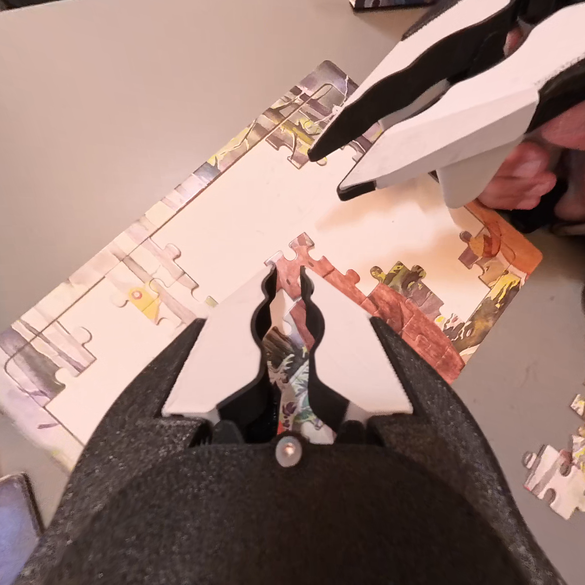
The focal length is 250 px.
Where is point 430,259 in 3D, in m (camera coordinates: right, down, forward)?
(0.096, -0.023, 0.170)

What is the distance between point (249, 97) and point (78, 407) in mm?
222

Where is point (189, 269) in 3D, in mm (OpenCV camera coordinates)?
(-63, -14, 152)

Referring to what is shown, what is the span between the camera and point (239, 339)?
85mm

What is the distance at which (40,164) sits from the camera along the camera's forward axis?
0.15m

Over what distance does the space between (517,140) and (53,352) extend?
24.9 centimetres

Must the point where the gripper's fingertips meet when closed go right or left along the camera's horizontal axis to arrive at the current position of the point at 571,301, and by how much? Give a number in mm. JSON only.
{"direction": "right", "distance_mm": 202}

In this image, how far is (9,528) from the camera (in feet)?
0.40

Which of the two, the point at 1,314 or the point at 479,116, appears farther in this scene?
the point at 1,314

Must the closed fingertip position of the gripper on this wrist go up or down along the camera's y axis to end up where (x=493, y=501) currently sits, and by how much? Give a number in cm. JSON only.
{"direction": "down", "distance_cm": 5.5}

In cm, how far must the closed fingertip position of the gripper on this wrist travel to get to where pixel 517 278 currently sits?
16.3

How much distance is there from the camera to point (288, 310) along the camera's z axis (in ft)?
0.51

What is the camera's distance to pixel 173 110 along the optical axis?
165 mm

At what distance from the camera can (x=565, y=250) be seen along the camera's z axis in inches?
7.19

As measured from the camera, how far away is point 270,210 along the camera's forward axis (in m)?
0.16

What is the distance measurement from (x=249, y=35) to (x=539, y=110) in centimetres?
19.7

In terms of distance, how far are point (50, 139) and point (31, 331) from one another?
0.12 meters

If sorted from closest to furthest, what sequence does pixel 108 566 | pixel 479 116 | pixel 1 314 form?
1. pixel 108 566
2. pixel 479 116
3. pixel 1 314

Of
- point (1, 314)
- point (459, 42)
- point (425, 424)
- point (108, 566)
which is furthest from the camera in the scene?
point (1, 314)

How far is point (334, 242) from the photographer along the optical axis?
16.5cm

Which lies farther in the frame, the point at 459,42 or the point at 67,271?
the point at 67,271

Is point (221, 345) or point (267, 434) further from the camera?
point (267, 434)

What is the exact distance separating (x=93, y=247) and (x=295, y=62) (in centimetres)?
19.0

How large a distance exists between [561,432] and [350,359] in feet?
0.64

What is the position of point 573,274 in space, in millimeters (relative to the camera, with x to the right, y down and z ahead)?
(207, -13, 181)

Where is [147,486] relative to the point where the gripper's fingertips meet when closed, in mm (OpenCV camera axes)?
(-27, 51, -106)

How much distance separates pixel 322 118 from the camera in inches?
6.94
